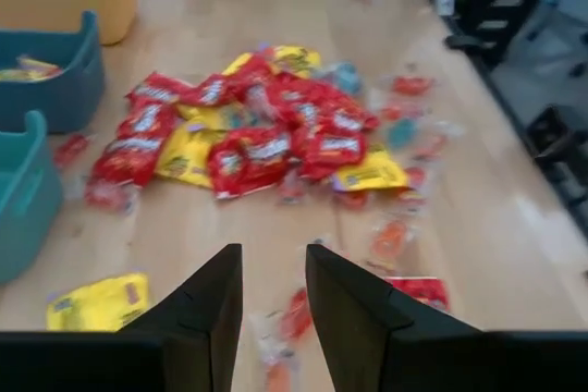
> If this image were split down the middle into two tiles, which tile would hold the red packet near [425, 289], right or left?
right
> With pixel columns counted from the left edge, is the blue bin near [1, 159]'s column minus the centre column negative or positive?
negative
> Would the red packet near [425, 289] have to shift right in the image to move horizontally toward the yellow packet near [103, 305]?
no
